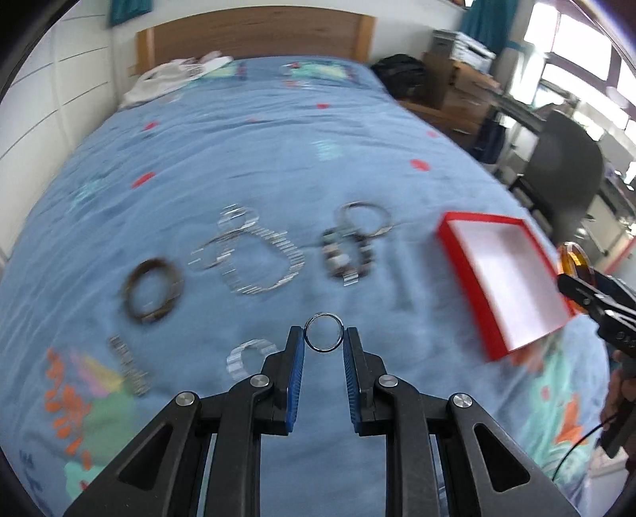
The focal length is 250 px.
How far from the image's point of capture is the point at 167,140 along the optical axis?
42.6cm

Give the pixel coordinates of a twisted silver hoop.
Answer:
[248, 354]

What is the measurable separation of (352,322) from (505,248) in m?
0.316

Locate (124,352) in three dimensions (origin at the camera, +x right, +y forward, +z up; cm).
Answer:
(-20.4, 17.9, -8.3)

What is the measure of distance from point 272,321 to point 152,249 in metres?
0.182

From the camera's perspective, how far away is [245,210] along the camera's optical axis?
0.302 m

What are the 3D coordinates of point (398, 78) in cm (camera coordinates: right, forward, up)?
(47.8, 114.4, 122.5)

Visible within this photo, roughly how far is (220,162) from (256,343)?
1.064 ft

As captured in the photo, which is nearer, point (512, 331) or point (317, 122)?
point (512, 331)

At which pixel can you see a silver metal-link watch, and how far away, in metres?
(128, 366), 0.173 metres

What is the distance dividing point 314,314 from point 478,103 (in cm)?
196.7

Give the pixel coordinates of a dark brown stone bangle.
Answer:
(152, 289)

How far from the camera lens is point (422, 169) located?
45.4 centimetres

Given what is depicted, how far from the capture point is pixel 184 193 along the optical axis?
1.036 feet

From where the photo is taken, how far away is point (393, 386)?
71 mm

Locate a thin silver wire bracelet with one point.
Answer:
(368, 219)

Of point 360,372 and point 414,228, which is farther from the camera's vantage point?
point 414,228

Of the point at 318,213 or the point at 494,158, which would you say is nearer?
the point at 318,213

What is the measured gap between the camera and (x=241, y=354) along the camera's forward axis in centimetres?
20.3

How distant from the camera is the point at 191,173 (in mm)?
348

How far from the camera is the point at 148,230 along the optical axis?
0.872 ft

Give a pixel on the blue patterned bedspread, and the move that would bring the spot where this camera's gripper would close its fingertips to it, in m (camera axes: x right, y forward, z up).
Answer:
(278, 151), offset (-0.084, 0.281, 0.257)
